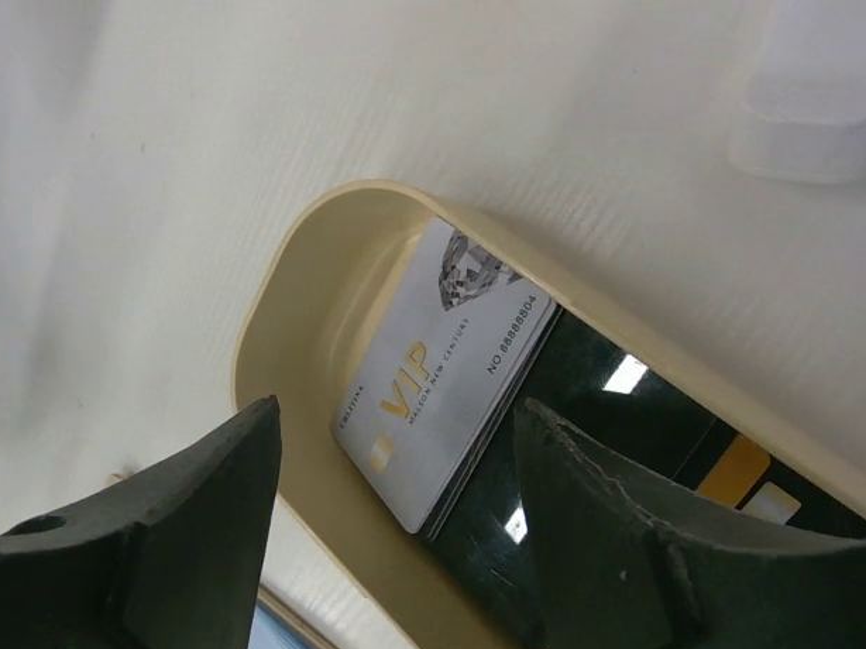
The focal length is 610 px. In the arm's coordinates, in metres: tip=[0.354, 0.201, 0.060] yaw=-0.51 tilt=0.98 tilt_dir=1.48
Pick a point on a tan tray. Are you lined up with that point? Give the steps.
Tan tray: at (349, 246)
Where the gripper would land if lowered straight down: (456, 395)
Error right in the image ≈ -0.034 m
Error up in the image ≈ 0.045 m
Image right, in the arm's axes = (cos(yaw), sin(yaw)) = (cos(-0.51), sin(-0.51)) = (0.873, -0.488)
Image up, in the arm's axes = (-sin(yaw), cos(yaw)) = (0.488, 0.873)
Move = error right × image right + error up × image up = -0.034 × (0.873, -0.488) + 0.045 × (0.488, 0.873) = (-0.008, 0.056) m
Target = tip + move = (0.354, 0.201) + (-0.008, 0.056) = (0.346, 0.257) m
Length of the move = √((-0.008)² + 0.056²) = 0.057 m
Lined up (within 0.02 m)? 0.057 ≥ 0.02, so no
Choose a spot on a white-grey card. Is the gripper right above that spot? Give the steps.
White-grey card: at (464, 316)
Where the gripper would land if lowered straight down: (456, 395)
Error right in the image ≈ 0.002 m
Error up in the image ≈ 0.023 m
Image right, in the arm's axes = (cos(yaw), sin(yaw)) = (cos(-0.51), sin(-0.51)) = (0.873, -0.488)
Image up, in the arm's axes = (-sin(yaw), cos(yaw)) = (0.488, 0.873)
Move = error right × image right + error up × image up = 0.002 × (0.873, -0.488) + 0.023 × (0.488, 0.873) = (0.013, 0.019) m
Target = tip + move = (0.354, 0.201) + (0.013, 0.019) = (0.367, 0.220) m
Length of the move = √(0.013² + 0.019²) = 0.023 m
Lined up (within 0.02 m)? 0.023 ≥ 0.02, so no
